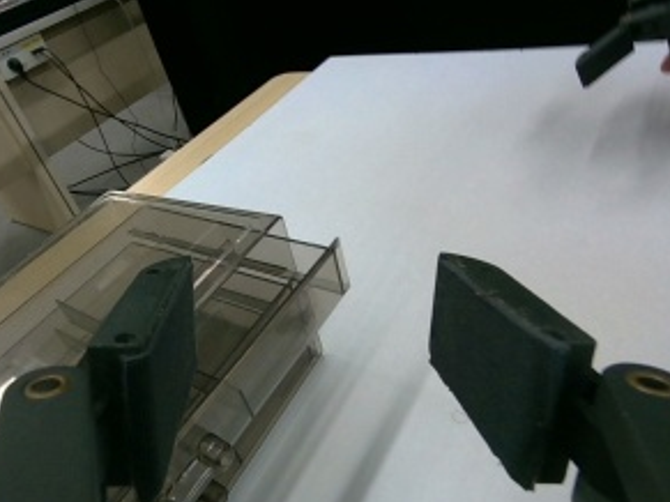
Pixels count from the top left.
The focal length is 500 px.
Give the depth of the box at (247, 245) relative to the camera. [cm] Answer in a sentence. In this image, the depth of the box at (247, 245) is roughly 22.6 cm.
